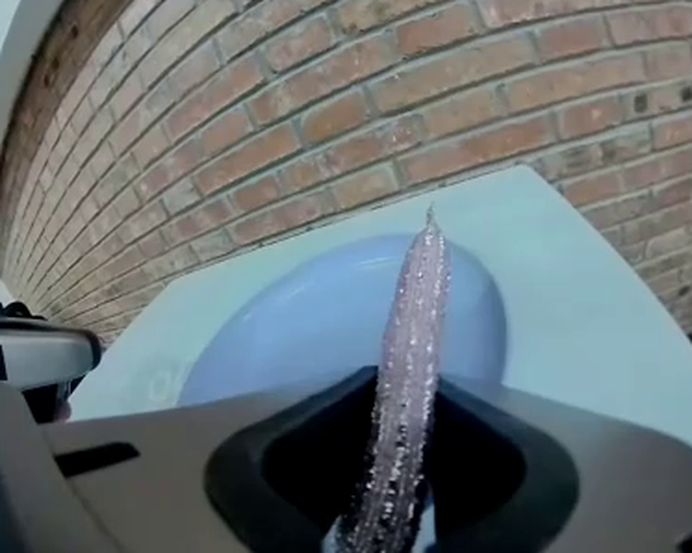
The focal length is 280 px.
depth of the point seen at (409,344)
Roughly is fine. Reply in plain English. That's 10 cm.
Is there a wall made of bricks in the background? Yes, there is.
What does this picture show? It shows a gripper with a long, sparkly, pointed object between its jaws, in front of a blue plate on a pale table beside a brick wall.
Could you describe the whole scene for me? A gripper with dark jaws is at the bottom of the view, with a long, pale pinkish, glittery object with a pointed tip between its jaws. Beyond it, a blue plate sits on a pale table. A brick wall curves across the background because of the wide-angle lens.
